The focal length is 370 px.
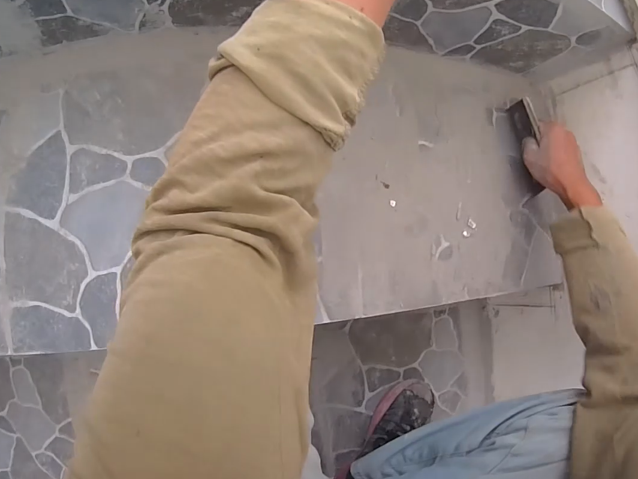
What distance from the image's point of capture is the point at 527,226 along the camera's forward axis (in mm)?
488

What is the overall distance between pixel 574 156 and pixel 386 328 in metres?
0.431

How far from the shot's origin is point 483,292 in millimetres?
452

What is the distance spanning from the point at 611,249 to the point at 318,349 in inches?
19.04

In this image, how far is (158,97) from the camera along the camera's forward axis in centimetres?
32.6

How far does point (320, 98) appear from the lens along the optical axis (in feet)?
0.583

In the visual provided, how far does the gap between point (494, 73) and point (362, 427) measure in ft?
2.130

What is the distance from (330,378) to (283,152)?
0.518 m

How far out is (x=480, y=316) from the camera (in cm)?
69.9

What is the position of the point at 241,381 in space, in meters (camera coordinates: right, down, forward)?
(-0.030, 0.050, 0.126)

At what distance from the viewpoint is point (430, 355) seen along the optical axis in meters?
0.669

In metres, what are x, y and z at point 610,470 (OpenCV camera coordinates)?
(0.240, 0.199, 0.196)

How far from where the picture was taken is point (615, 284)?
285 millimetres

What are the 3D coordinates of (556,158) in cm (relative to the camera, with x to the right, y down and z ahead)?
(27.4, -10.3, 36.5)

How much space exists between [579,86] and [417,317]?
50.4 centimetres

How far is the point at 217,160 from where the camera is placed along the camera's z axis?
16.7cm

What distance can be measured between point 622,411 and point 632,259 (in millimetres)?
157

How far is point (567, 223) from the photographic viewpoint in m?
0.351
